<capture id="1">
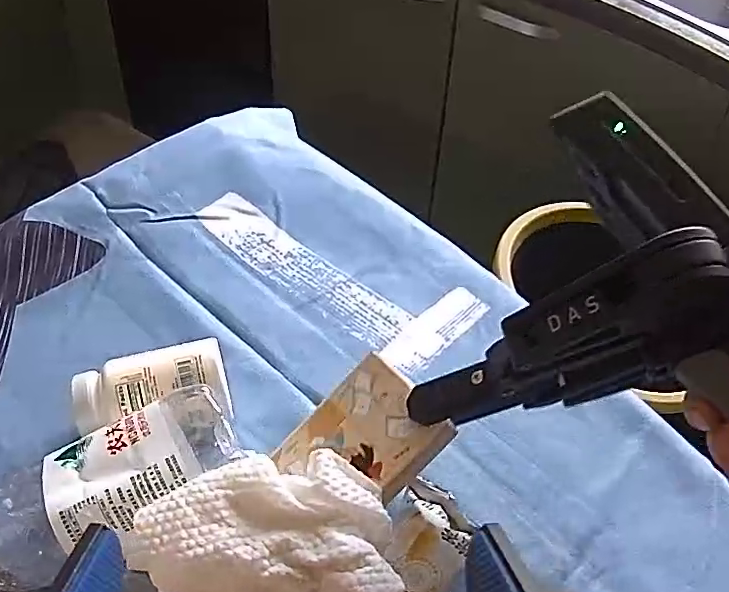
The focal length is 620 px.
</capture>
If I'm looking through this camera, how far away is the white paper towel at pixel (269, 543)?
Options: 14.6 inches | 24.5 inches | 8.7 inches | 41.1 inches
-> 8.7 inches
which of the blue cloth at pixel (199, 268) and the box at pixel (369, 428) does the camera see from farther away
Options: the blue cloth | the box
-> the blue cloth
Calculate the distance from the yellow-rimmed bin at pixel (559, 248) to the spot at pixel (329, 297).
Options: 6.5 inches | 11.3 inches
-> 11.3 inches
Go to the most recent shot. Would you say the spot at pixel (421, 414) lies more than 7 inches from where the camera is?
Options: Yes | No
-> Yes
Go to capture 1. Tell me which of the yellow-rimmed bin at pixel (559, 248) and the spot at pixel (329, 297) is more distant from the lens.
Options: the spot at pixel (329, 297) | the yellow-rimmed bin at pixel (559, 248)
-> the yellow-rimmed bin at pixel (559, 248)
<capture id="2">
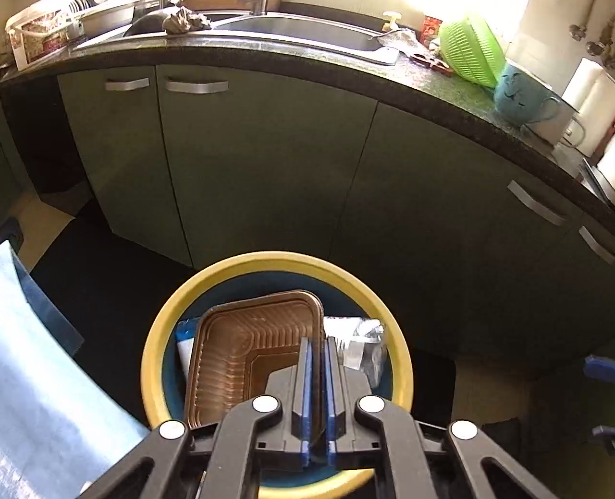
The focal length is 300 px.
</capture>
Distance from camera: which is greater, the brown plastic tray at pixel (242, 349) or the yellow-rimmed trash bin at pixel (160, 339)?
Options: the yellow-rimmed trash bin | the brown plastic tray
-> the yellow-rimmed trash bin
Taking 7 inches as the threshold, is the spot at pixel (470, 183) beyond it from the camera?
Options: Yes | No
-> Yes
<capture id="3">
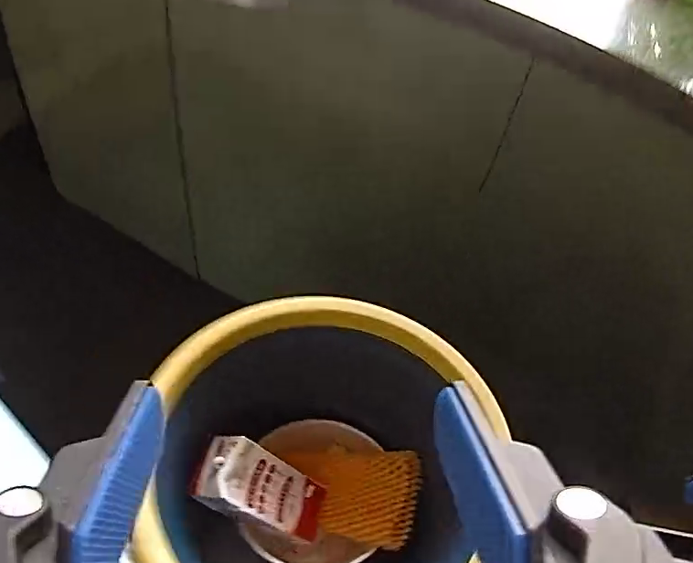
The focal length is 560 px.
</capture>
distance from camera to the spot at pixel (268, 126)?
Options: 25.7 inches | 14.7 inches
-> 25.7 inches
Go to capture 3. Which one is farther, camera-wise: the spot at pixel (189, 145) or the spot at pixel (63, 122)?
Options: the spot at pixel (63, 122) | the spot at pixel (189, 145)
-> the spot at pixel (63, 122)
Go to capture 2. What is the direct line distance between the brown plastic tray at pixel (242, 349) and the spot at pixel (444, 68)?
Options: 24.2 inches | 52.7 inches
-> 24.2 inches
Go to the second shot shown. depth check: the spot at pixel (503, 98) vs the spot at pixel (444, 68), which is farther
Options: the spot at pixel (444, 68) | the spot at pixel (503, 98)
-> the spot at pixel (444, 68)
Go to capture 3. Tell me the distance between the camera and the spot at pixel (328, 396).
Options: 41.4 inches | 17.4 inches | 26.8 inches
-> 17.4 inches
